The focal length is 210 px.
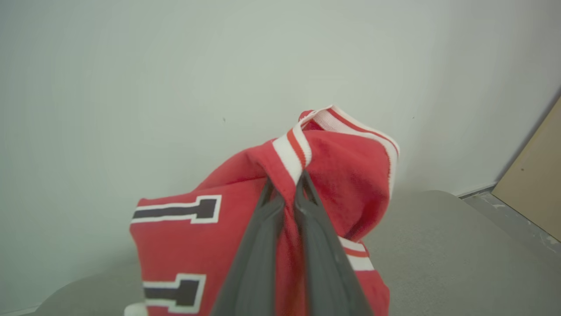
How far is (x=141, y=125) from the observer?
40.4cm

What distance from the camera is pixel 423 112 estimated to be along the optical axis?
2.165ft

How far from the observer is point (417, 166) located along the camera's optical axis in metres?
0.80

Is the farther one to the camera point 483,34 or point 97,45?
point 483,34

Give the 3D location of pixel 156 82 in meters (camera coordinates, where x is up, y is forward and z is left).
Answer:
(0.142, 0.350, 0.210)

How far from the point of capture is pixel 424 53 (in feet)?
1.77

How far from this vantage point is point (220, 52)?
35.8 cm

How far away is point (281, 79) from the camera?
1.454 ft

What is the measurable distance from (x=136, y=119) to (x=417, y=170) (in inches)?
36.10

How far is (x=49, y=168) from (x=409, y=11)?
0.84 m

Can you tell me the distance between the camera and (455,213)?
0.63m

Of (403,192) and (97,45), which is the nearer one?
(97,45)

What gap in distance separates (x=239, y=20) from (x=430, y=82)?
1.888 feet

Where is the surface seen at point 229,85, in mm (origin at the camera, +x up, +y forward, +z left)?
(156, 403, 98)

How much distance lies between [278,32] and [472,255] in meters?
0.67

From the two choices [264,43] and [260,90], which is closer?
[264,43]

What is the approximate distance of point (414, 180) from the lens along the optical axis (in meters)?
0.84
